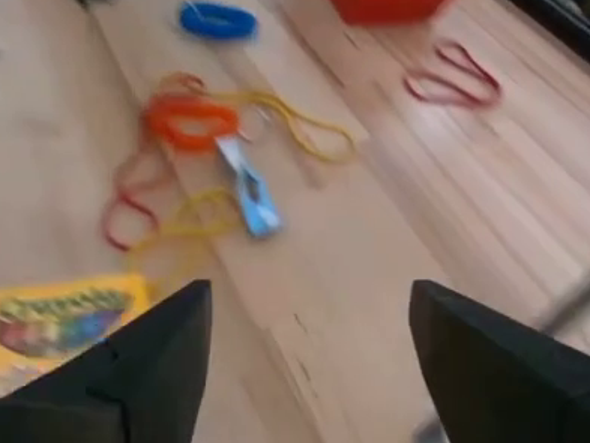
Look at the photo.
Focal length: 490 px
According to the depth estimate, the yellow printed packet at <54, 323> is 19.7 cm from the camera.
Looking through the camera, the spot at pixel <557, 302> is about 28.3 cm away.
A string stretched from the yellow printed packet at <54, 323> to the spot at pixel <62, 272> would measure 4.8 cm.
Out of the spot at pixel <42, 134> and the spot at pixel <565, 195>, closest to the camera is the spot at pixel <42, 134>.
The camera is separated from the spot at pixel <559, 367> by 7.0 cm.
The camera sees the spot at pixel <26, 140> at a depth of 28.2 cm.
